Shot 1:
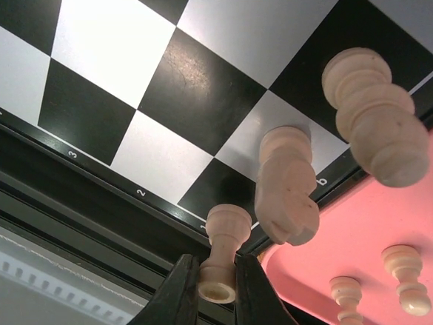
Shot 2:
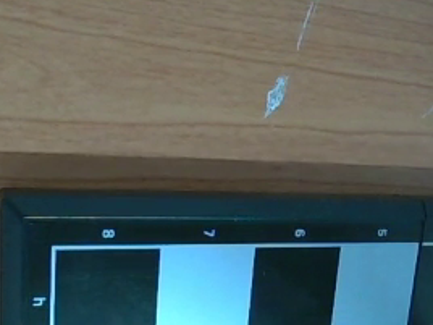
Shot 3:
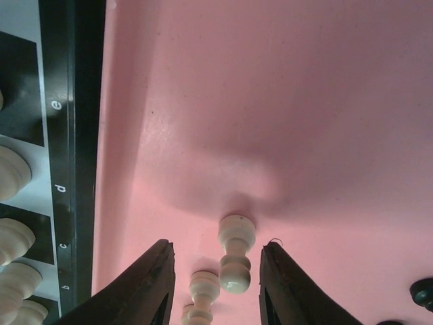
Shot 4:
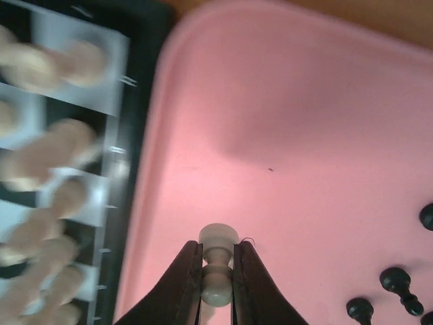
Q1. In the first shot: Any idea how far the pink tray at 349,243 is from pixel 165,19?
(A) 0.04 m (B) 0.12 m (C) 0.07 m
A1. B

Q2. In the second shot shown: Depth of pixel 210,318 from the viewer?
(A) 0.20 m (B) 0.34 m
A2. A

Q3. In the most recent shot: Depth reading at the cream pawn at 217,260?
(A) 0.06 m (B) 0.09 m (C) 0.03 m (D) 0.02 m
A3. B

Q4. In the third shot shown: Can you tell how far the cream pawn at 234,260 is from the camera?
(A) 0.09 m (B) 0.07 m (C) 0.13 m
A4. A

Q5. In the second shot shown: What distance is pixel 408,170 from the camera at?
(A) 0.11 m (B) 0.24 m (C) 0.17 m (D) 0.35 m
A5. B

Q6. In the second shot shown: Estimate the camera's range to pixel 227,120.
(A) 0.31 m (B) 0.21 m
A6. B

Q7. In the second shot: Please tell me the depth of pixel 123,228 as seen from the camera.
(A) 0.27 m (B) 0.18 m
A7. B

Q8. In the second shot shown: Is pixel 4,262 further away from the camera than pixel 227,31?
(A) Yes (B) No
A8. B

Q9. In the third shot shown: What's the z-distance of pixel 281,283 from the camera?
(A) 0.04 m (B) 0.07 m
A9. B

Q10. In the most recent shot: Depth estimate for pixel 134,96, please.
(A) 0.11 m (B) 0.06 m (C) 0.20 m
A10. A

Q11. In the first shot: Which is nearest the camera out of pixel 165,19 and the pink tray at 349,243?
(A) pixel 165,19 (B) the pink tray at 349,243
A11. A

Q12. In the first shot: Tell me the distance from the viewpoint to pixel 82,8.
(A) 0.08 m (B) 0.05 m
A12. A

